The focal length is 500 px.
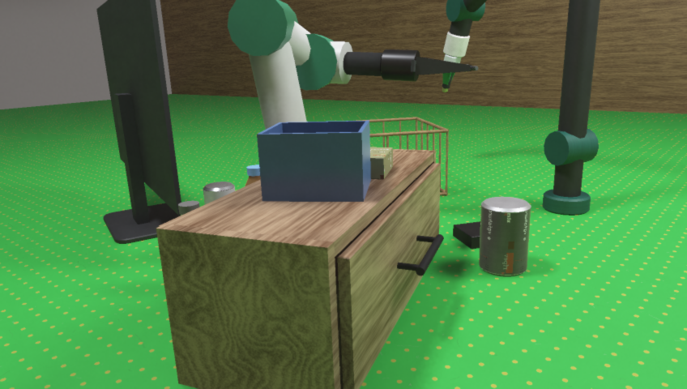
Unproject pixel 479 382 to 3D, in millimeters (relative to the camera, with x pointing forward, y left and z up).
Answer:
(536, -144, -199)

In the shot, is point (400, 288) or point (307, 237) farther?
point (400, 288)

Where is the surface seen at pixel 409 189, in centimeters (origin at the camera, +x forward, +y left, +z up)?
(67.7, -8.9, 0.7)

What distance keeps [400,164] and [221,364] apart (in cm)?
38.0

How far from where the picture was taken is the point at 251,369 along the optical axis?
50.7 cm

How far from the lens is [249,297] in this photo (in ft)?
1.58

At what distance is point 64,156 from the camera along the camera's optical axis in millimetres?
1950

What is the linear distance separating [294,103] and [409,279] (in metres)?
0.42

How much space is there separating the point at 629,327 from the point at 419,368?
0.921 feet

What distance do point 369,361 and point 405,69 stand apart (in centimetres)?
57.5

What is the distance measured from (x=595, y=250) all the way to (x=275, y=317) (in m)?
0.63

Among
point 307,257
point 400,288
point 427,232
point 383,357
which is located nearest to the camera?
point 307,257

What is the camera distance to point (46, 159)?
191.3 centimetres

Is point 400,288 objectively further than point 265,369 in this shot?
Yes

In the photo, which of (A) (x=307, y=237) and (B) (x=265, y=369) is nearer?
(A) (x=307, y=237)

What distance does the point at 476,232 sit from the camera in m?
0.91

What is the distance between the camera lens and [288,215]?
0.53 meters

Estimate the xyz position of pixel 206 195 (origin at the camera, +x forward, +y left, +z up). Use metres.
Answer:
(0.845, 0.229, -0.002)

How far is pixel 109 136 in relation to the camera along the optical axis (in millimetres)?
2444

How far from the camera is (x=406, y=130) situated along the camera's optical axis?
228.7cm

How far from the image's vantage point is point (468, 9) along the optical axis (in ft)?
4.33

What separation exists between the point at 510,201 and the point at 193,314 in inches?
20.02

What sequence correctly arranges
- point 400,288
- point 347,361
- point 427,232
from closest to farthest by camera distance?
point 347,361, point 400,288, point 427,232
